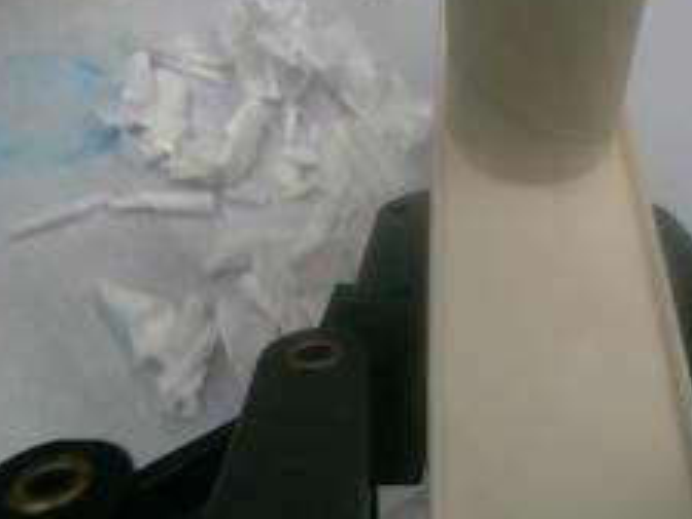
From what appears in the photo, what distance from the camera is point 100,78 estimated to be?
21.3 cm

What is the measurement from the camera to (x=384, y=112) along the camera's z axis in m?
0.211

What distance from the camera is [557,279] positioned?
0.081 m

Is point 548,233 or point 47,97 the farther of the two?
point 47,97

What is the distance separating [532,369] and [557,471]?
0.012 metres

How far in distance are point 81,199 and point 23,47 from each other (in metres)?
0.062

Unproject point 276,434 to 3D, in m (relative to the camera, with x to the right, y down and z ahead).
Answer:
(-0.006, 0.016, 0.064)

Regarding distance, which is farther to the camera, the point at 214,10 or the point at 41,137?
the point at 214,10

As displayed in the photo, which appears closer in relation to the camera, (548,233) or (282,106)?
(548,233)

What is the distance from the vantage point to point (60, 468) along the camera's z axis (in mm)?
68

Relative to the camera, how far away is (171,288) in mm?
176

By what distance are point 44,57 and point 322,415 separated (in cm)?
18.9

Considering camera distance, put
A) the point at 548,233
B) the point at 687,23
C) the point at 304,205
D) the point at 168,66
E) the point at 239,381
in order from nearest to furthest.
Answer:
the point at 548,233, the point at 239,381, the point at 304,205, the point at 168,66, the point at 687,23

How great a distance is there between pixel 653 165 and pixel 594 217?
0.143 m

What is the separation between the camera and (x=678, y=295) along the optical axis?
81 mm

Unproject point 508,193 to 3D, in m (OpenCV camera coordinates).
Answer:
(0.023, -0.009, 0.091)

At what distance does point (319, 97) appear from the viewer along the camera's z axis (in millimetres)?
212

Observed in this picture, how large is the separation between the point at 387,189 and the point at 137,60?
3.34 inches

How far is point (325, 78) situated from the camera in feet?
0.712

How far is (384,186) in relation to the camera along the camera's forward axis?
19.6cm

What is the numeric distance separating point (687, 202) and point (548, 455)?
0.544 feet

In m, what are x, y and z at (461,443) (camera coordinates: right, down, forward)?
(0.012, 0.019, 0.070)

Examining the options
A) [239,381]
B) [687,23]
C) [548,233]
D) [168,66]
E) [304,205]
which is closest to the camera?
[548,233]
